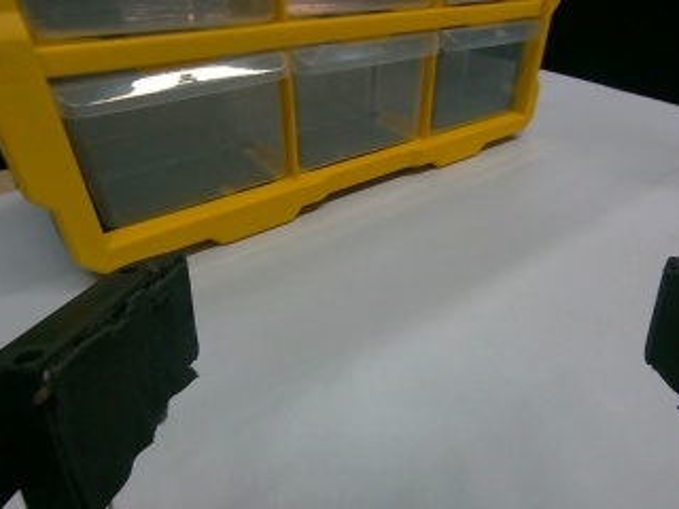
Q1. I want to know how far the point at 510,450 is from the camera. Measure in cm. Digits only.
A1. 18.0

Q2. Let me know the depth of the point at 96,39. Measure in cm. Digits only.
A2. 21.7

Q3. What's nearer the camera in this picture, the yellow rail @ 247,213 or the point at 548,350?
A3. point at 548,350

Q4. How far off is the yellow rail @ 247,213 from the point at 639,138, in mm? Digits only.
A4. 399

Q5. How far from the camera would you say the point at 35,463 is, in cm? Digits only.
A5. 6.1

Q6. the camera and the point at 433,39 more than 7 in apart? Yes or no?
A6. yes

